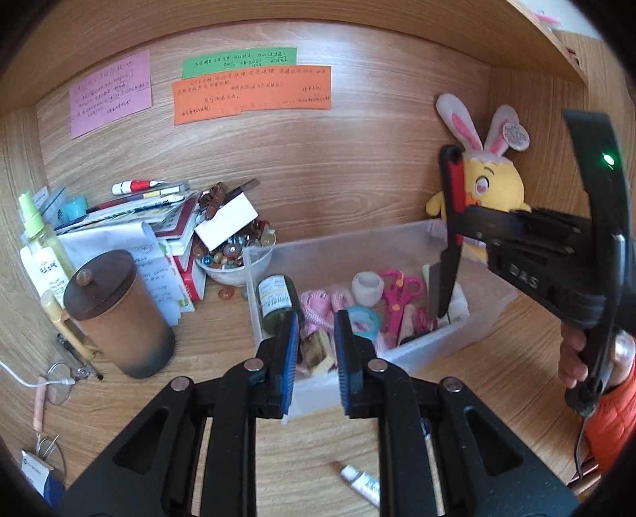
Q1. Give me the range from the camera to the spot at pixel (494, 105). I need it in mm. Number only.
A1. 303

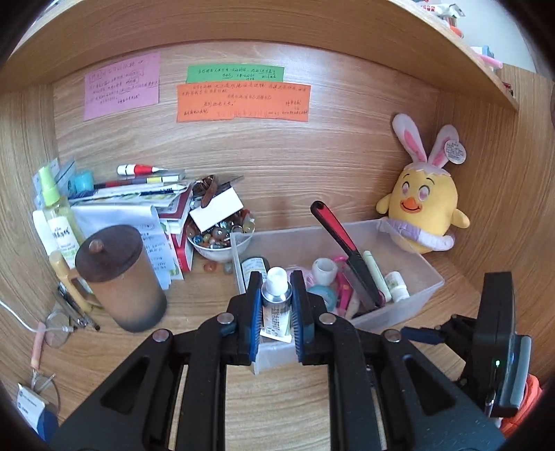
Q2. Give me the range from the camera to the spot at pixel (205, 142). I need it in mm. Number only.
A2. 305

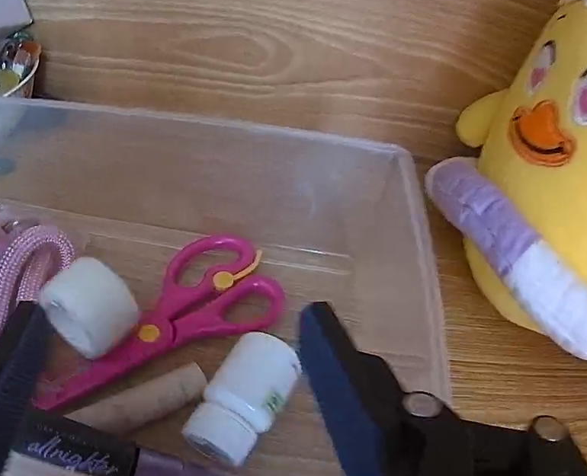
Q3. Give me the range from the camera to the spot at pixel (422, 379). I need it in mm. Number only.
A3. 143

